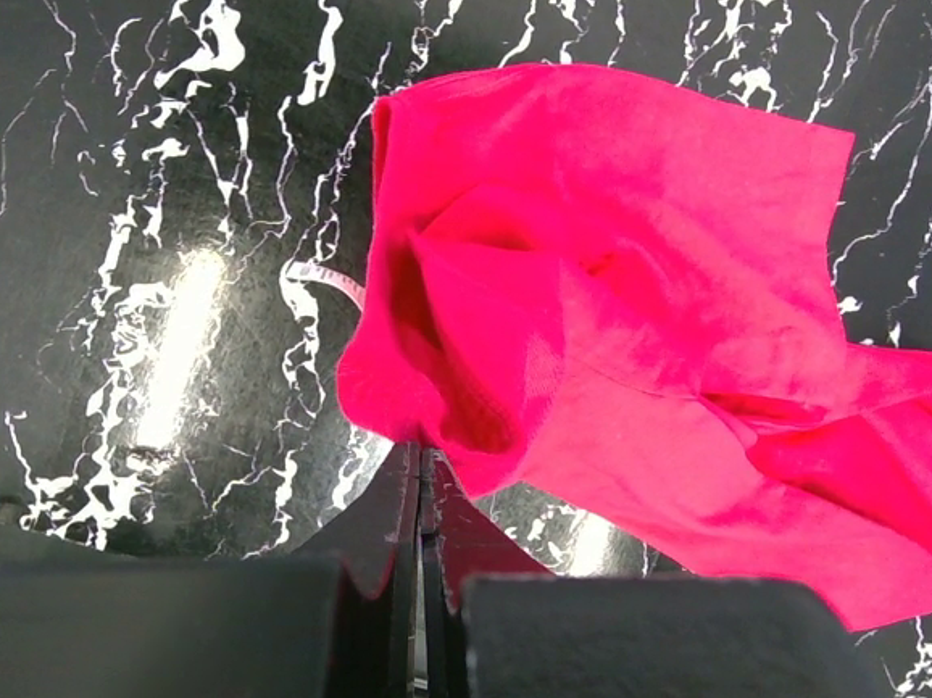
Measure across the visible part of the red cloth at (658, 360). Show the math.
True span ~ 25.4 cm
Endpoints: (614, 522), (729, 105)
Span in pixels = sqrt((729 - 614)**2 + (522 - 105)**2) = 433 px
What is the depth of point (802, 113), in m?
0.372
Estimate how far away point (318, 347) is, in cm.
35.7
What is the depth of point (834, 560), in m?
0.394
